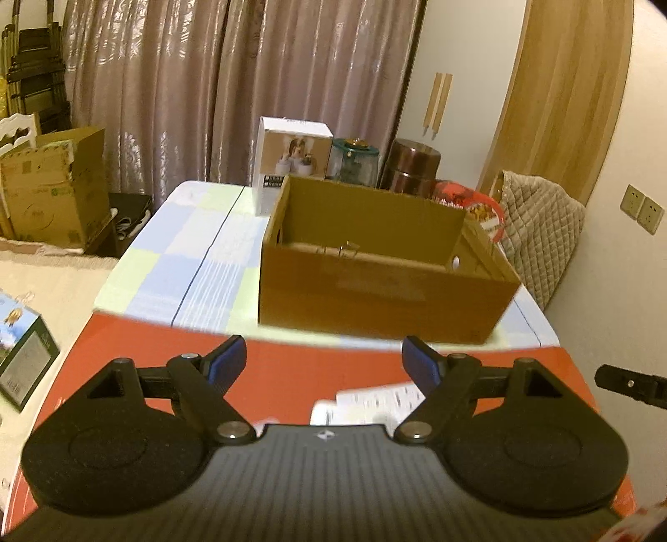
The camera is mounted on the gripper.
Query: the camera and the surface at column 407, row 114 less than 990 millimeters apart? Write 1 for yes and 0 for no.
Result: 0
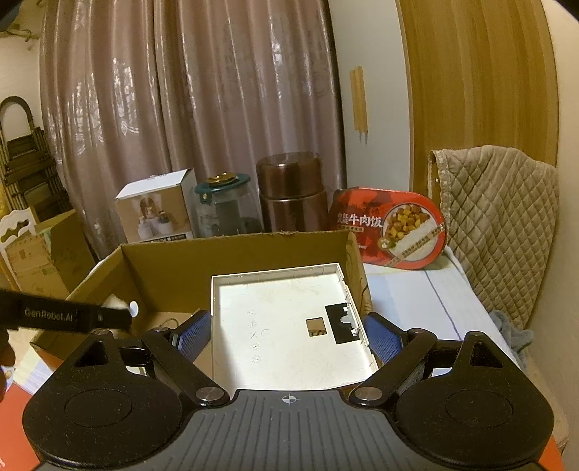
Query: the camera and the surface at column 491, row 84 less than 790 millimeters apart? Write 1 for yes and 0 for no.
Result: 1
